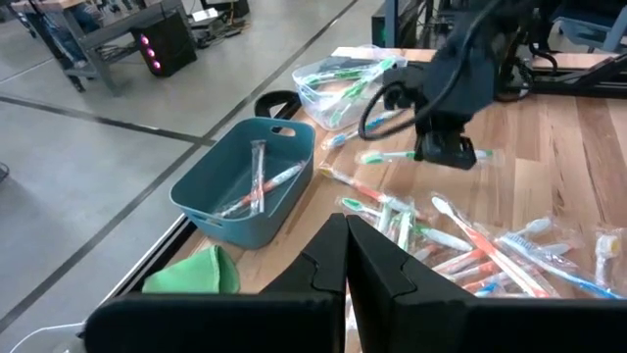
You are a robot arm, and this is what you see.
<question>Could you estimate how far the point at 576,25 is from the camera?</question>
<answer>approximately 1.68 metres</answer>
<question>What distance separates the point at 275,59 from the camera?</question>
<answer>approximately 3.14 metres</answer>
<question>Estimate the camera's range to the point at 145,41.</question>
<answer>approximately 2.99 metres</answer>
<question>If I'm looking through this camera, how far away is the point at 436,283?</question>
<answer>approximately 0.06 metres</answer>
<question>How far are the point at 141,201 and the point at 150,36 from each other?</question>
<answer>approximately 1.94 metres</answer>
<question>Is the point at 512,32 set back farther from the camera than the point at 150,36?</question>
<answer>nope</answer>
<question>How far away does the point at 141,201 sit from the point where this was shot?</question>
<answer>approximately 1.86 metres</answer>
